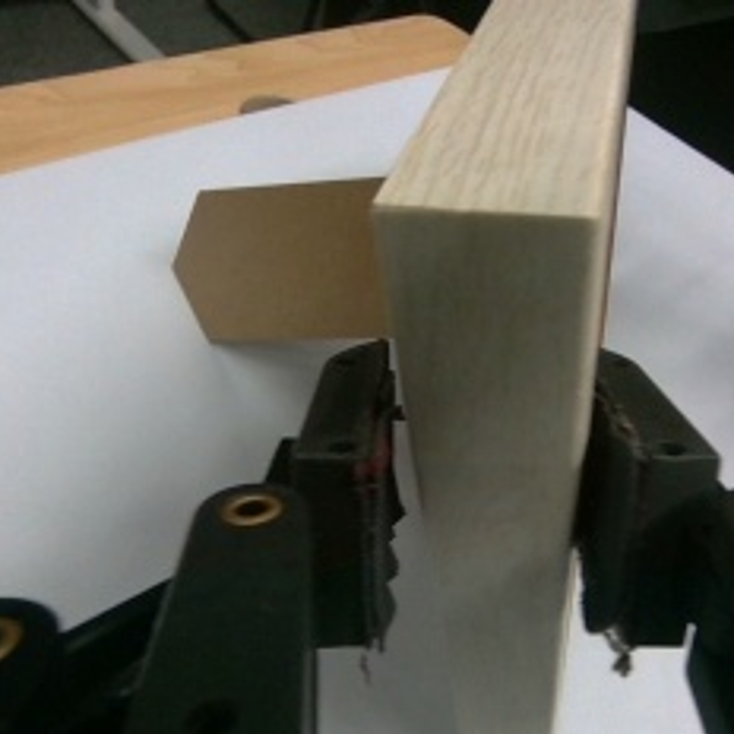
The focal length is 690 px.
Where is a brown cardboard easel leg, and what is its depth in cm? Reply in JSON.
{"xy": [279, 264], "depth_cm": 25.6}
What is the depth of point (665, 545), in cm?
7.7
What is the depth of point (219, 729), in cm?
4.9
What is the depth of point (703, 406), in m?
0.336
